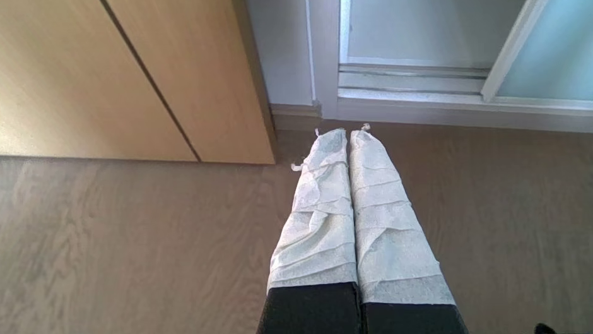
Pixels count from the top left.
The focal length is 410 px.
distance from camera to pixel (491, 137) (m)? 0.861 m
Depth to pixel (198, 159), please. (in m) 0.849 m
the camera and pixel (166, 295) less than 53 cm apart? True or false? false
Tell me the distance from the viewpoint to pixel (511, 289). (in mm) 716 mm
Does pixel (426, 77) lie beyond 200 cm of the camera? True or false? false
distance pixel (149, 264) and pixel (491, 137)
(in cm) 74.0 cm
